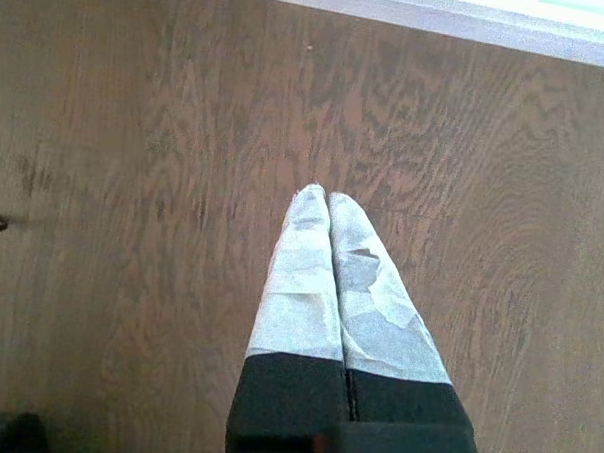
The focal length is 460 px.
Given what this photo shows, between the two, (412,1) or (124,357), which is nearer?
(412,1)

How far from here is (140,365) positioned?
557 millimetres

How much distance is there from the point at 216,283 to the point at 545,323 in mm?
408

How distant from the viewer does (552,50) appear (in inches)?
20.73

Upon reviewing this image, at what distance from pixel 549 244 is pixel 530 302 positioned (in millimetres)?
75

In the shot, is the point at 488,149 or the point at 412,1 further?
the point at 488,149

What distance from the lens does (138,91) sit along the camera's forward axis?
1.749 ft

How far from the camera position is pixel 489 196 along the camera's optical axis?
55.7cm

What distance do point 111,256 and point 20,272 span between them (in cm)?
11.6

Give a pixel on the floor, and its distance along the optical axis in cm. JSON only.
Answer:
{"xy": [534, 254], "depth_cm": 56.4}

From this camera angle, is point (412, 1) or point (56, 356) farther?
point (56, 356)

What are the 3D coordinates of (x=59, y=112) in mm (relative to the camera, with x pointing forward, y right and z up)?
(532, -290, 136)

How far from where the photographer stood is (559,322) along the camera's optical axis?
0.572 m

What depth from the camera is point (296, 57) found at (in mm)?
536

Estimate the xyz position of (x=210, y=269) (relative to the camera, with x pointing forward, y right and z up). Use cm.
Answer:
(55.2, -11.1, -5.3)

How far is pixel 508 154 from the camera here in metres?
0.553

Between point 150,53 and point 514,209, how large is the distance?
0.474m

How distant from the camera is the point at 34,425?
0.548 m
